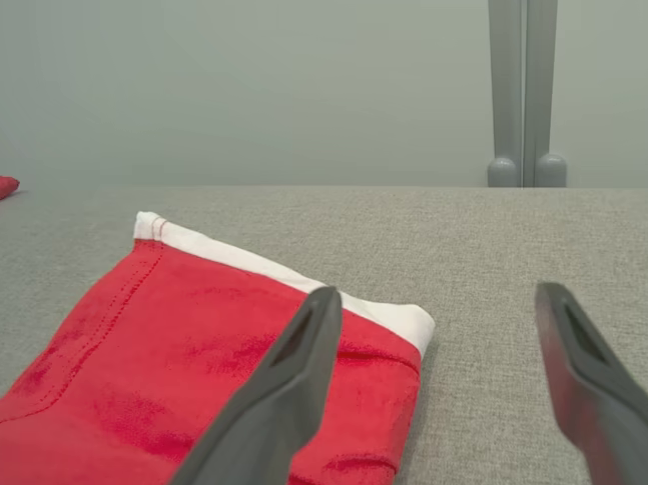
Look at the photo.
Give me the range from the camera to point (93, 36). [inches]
Estimated at 29.9 inches.
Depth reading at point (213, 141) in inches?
About 31.4 inches from the camera.
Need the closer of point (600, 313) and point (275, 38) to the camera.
The closer one is point (600, 313).
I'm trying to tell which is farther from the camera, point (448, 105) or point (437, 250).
I'd go with point (448, 105).
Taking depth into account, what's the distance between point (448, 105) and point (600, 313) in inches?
Around 17.5 inches.
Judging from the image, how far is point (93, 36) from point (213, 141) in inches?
It's about 8.1 inches.
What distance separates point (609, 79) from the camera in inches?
The depth is 21.0 inches.
